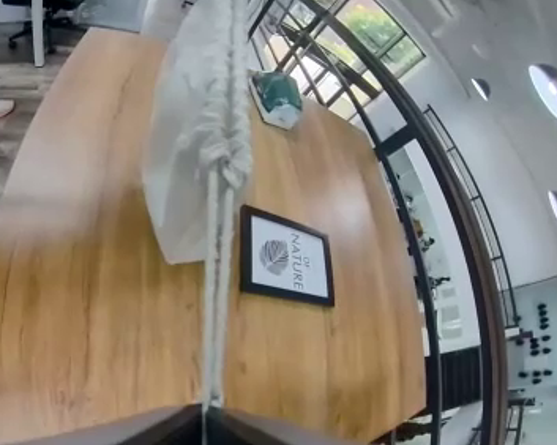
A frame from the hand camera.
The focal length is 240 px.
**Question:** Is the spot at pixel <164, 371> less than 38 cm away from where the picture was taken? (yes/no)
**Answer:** yes

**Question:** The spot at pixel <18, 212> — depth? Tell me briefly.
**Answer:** Maybe 19.7 cm.

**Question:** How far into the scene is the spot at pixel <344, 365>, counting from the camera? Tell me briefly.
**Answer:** Estimated at 41.5 cm.

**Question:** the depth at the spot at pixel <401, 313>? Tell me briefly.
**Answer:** 62.4 cm or so.

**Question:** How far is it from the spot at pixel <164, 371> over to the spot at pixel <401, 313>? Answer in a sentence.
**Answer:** They're about 62.6 cm apart.

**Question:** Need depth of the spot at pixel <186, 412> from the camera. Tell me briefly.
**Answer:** Close to 7.4 cm.

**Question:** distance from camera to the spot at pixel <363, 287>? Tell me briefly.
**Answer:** Estimated at 54.7 cm.

